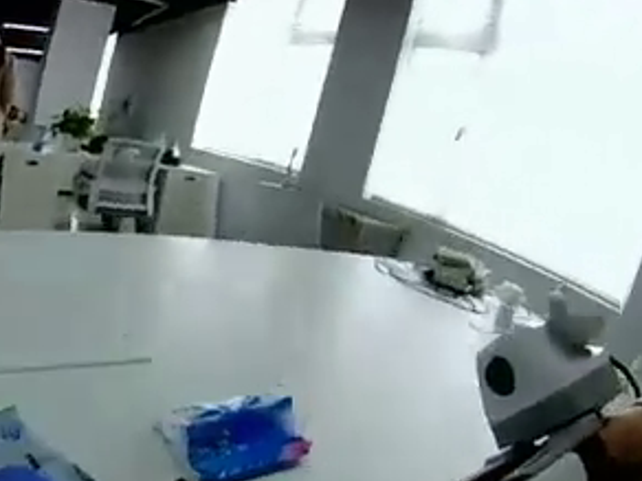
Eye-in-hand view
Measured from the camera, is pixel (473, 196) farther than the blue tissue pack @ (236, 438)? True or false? true
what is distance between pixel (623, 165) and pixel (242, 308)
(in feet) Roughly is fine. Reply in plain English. The distance is about 7 feet.
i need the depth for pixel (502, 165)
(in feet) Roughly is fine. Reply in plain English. Somewhere near 8 feet.
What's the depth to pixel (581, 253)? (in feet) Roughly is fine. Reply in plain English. It's 7 feet away.
